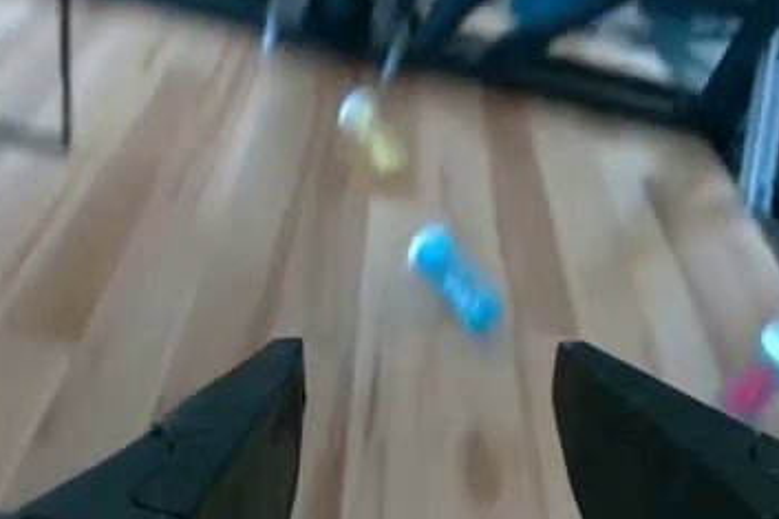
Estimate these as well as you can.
Q: From the fingertips, how far forward (along the gripper axis) is the pink bottle seen at (764,367) in millimeters?
A: 231mm.
Q: how far left or right do the fingers have to go to be in line with the yellow bottle seen at (369,131)
Give it in millimeters.
A: 18mm left.
Q: how far sideways is the pink bottle seen at (764,367) from the tool tip
Give it in millimeters.
A: 190mm right.
Q: Distance the end effector must still advance to come level with the yellow bottle seen at (369,131) in millimeters?
A: 419mm.
